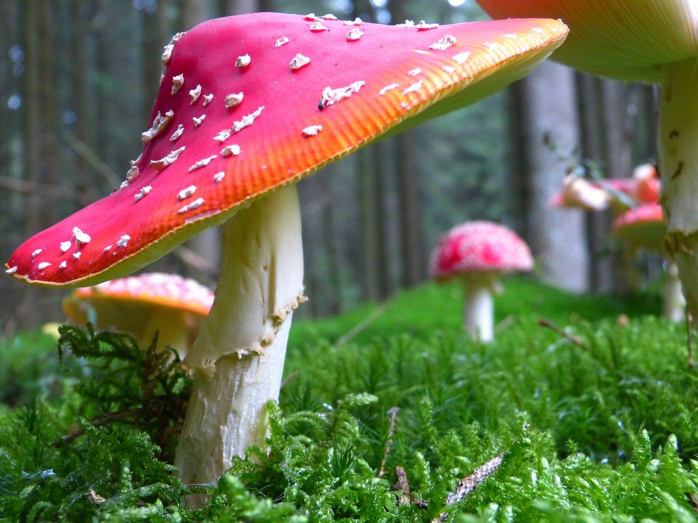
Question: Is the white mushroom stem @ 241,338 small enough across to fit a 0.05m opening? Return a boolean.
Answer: True

